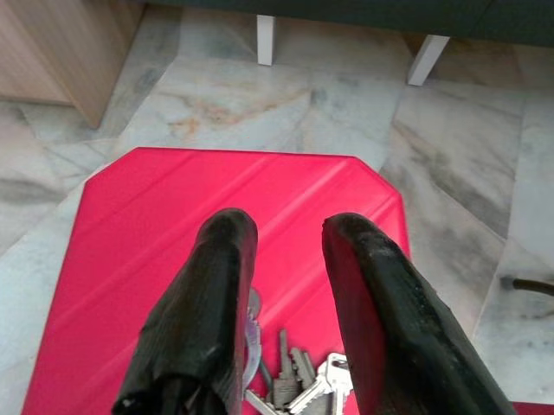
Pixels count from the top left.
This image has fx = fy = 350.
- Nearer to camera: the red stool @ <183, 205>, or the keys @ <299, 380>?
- the keys
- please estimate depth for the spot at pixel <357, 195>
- The spot at pixel <357, 195> sits about 0.299 meters away.
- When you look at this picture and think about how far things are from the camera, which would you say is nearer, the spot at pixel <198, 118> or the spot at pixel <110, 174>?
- the spot at pixel <110, 174>
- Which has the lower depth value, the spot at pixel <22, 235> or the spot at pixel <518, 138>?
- The spot at pixel <22, 235>, it seems.
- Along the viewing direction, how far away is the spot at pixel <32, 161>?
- Close to 0.812 meters.
